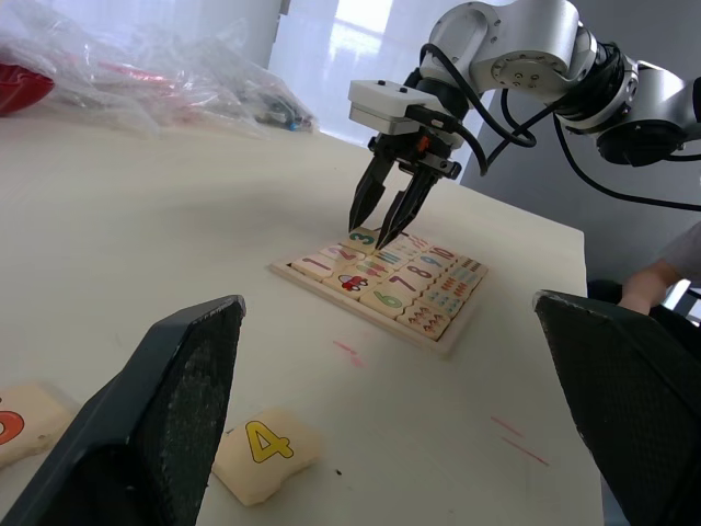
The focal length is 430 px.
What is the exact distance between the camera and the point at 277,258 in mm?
304

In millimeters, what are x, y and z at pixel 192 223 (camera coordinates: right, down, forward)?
(-120, -31, 319)

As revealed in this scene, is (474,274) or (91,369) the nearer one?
(91,369)

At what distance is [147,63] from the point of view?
58.2 cm

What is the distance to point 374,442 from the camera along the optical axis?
171 millimetres

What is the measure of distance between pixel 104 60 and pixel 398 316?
491 mm

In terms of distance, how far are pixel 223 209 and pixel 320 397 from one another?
8.84 inches

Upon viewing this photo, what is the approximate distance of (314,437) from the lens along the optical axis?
0.532 ft

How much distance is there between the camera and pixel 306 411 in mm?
175

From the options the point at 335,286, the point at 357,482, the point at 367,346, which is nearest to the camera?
the point at 357,482

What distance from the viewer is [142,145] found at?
1.585 ft

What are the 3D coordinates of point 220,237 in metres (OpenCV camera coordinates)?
(-0.096, -0.019, 0.311)

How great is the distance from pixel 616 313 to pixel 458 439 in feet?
0.42

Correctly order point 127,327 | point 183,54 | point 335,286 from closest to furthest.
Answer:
point 127,327, point 335,286, point 183,54

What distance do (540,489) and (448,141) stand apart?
0.24 metres

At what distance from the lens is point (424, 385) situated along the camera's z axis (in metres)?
0.22

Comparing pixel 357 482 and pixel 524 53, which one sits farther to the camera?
pixel 524 53

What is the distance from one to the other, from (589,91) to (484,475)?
308 millimetres

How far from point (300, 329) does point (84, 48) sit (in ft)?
1.60

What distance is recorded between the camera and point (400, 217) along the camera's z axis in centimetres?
35.9

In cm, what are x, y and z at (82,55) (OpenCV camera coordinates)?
(-31.5, -24.2, 49.3)

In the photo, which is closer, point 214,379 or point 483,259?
point 214,379

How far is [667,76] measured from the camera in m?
0.35
